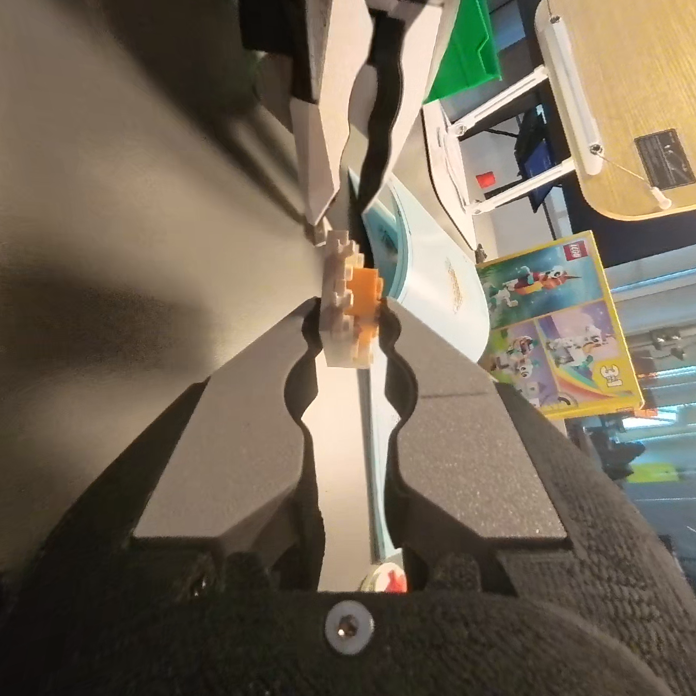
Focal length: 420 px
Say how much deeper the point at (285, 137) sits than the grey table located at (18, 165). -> 11.6 cm
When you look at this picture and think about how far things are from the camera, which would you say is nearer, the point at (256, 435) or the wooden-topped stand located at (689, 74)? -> the point at (256, 435)
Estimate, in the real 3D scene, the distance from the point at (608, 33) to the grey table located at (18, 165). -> 63.8 cm
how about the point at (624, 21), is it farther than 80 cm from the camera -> nope
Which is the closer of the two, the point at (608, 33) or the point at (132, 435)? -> the point at (132, 435)
